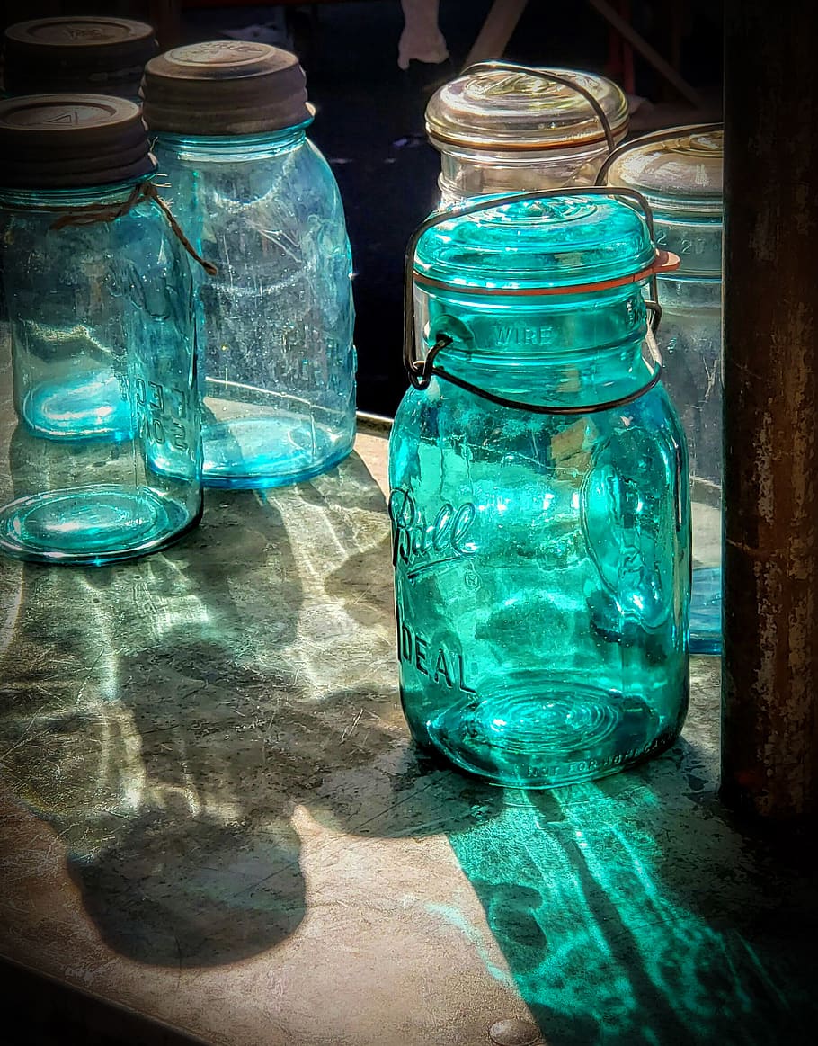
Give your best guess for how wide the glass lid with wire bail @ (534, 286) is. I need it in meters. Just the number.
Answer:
0.084
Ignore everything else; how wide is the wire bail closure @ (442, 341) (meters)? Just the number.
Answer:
0.080
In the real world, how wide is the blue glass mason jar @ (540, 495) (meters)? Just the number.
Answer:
0.096
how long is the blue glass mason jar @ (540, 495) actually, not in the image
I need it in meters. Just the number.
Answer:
0.191
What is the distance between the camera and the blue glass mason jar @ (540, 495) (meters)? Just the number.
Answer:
0.794
